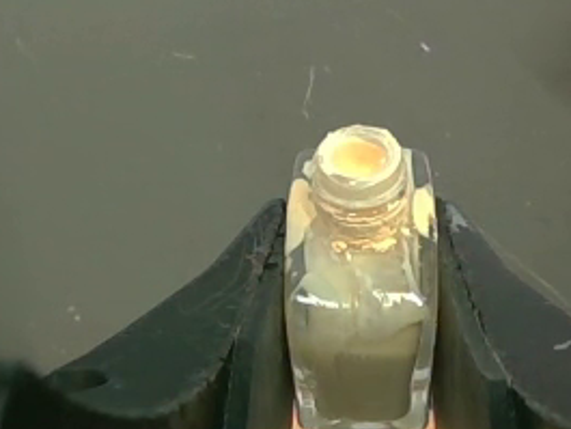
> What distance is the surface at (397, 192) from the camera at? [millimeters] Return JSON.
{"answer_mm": 111}
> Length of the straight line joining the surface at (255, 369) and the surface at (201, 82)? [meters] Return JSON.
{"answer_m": 0.379}
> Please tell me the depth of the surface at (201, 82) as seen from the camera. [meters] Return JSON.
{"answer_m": 0.448}
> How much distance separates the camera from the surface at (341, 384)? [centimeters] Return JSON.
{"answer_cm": 7.7}
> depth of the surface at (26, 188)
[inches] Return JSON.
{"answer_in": 15.5}
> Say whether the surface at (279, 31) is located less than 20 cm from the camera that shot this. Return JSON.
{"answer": false}
